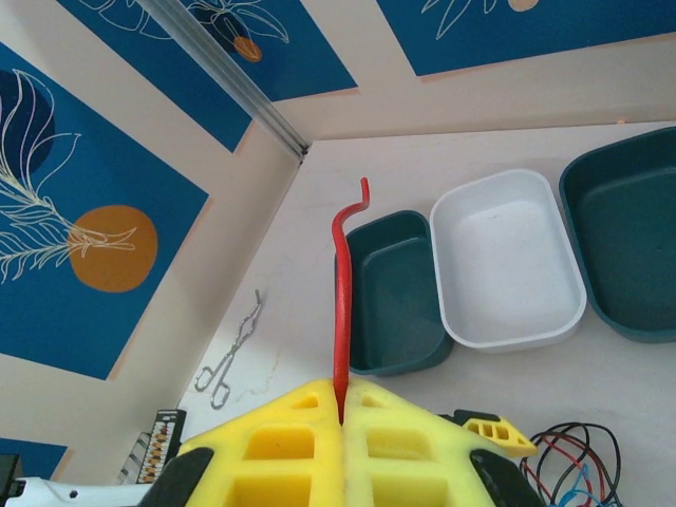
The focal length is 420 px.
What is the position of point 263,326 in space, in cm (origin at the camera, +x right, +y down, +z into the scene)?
(-13.8, 13.9, 79.0)

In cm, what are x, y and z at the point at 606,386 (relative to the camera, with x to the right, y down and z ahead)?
(29.7, 14.5, 45.1)

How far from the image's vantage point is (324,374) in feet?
2.174

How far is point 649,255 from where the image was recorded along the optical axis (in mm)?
484

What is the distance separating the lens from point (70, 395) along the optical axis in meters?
0.722

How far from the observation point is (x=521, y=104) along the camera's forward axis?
64.5 centimetres

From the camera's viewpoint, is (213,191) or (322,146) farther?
(322,146)

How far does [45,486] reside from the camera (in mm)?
314

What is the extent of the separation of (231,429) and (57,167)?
75.8cm

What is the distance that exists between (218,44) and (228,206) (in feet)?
1.070

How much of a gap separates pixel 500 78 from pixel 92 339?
0.809 meters

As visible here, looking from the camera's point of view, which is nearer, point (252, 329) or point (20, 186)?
point (20, 186)

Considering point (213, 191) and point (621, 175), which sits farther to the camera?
point (213, 191)

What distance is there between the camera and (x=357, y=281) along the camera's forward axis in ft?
2.288

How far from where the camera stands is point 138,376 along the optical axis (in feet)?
2.671

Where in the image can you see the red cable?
[340,285]

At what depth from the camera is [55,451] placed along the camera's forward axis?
0.717 metres

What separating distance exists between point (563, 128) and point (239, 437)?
27.92 inches
